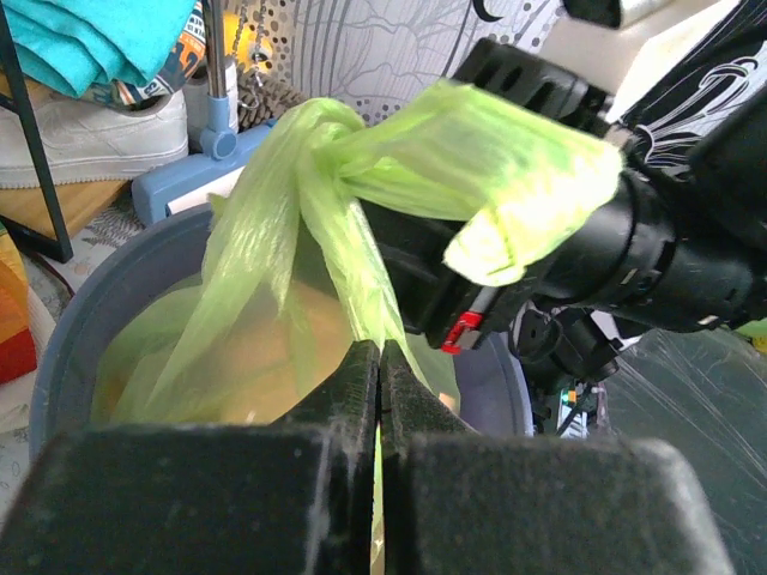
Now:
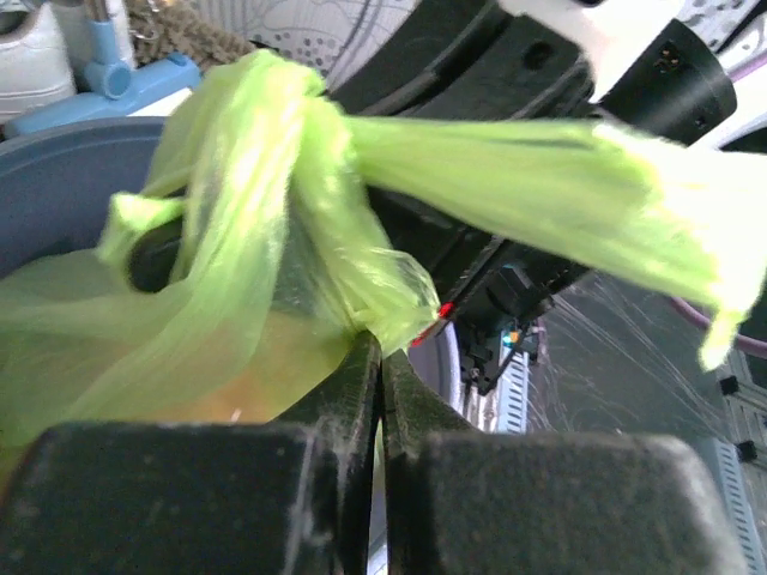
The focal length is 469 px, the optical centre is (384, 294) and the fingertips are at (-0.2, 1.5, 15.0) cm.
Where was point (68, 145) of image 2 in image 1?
[200, 221]
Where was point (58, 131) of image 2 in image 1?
[191, 212]
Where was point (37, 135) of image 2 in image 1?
[175, 217]
